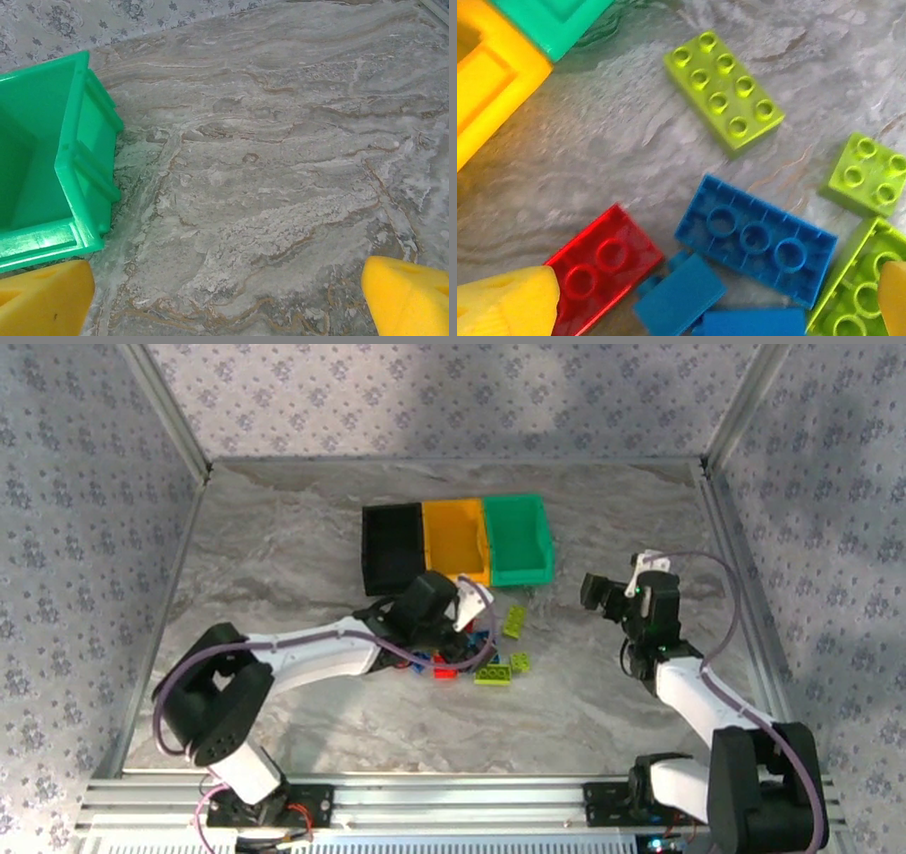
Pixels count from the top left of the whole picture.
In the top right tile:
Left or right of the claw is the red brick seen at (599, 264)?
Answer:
left
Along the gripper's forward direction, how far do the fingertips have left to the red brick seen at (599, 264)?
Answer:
about 1.7 inches
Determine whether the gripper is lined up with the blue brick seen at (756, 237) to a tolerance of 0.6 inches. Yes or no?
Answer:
no
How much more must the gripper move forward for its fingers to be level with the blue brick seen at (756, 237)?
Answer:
about 2.2 inches
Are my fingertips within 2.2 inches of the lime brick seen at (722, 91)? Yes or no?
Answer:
no
